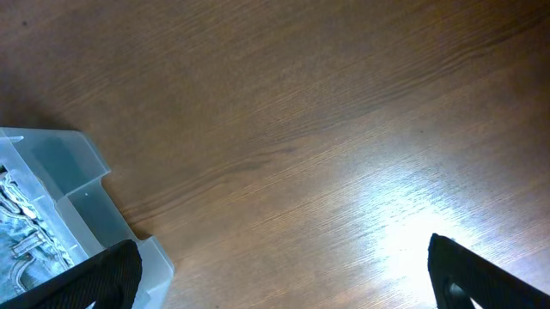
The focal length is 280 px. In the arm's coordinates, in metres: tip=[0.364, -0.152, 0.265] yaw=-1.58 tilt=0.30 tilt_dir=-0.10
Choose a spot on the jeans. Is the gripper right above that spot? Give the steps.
Jeans: at (35, 258)
Going straight down, the gripper lands at: (267, 152)
Offset right in the image ≈ -0.236 m
Offset up in the image ≈ -0.096 m
Image right, in the arm's axes = (cos(yaw), sin(yaw)) = (cos(-1.58), sin(-1.58)) = (-0.009, -1.000)
Image up, in the arm's axes = (-sin(yaw), cos(yaw)) = (1.000, -0.009)
Move = offset right × image right + offset up × image up = -0.236 × (-0.009, -1.000) + (-0.096) × (1.000, -0.009) = (-0.094, 0.237) m
Target = tip + move = (0.364, -0.152) + (-0.094, 0.237) = (0.270, 0.085) m
Length of the move = √((-0.094)² + 0.237²) = 0.255 m
Lined up (within 0.02 m)? 0.255 ≥ 0.02, so no
